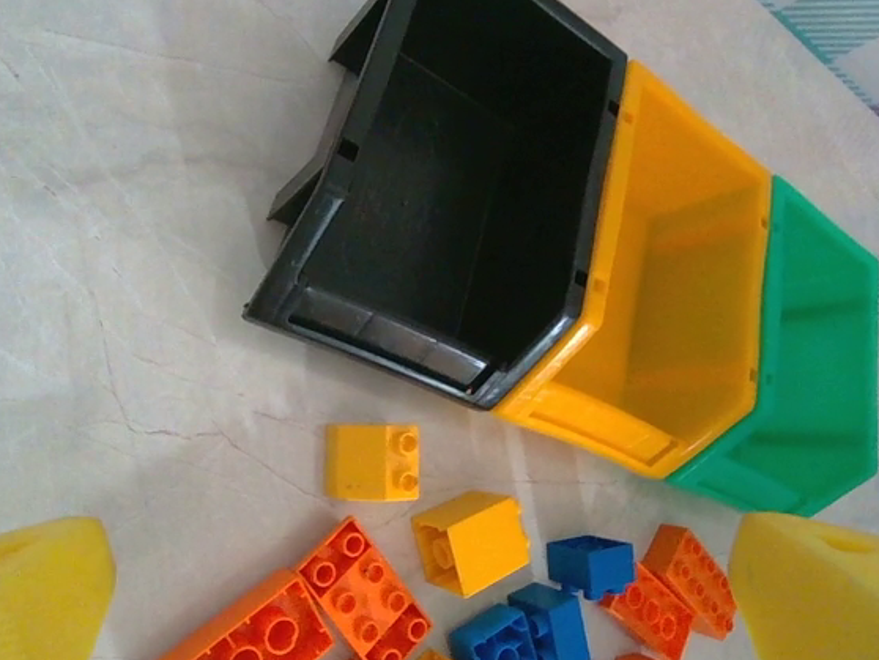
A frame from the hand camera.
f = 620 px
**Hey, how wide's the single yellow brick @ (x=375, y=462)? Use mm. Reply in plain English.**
From the image, the width of the single yellow brick @ (x=375, y=462) is estimated at 41 millimetres.

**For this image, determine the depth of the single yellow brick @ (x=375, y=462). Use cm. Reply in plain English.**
The single yellow brick @ (x=375, y=462) has a depth from the camera of 25.9 centimetres.

